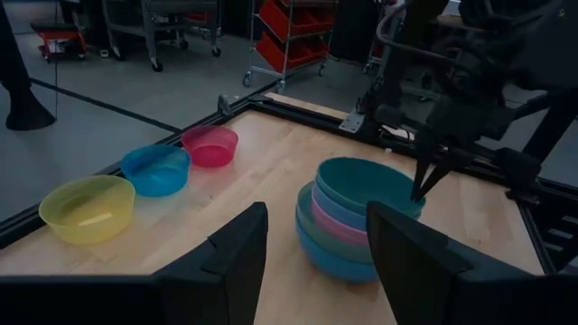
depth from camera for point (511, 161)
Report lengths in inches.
12.6 in

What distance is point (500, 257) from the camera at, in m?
0.495 m

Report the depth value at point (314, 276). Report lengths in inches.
16.4 in

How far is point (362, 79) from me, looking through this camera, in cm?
413.9 cm

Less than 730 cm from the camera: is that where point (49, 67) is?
yes

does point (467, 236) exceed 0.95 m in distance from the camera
no

